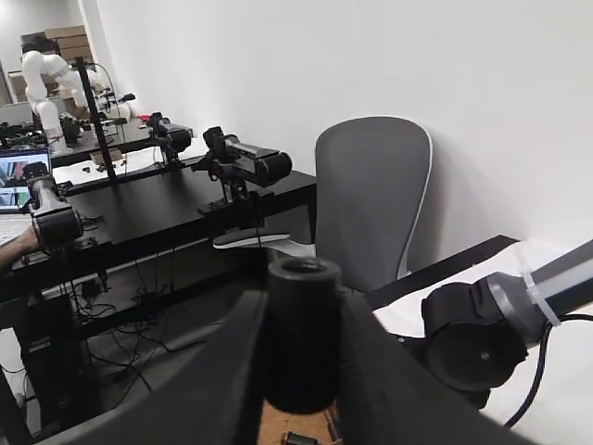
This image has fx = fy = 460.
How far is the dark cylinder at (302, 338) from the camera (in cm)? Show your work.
Actual size ≈ 3.5 cm
Opposite edges: (302, 413), (304, 259)
Size in pixels = √((304 − 302)² + (413 − 259)²) = 154 px
Depth = focal length × actual size ÷ size in pixels = 460 × 3.5 ÷ 154 = 10.5 cm
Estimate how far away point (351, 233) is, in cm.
132.3
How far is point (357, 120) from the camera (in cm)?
134.7
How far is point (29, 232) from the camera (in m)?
1.332
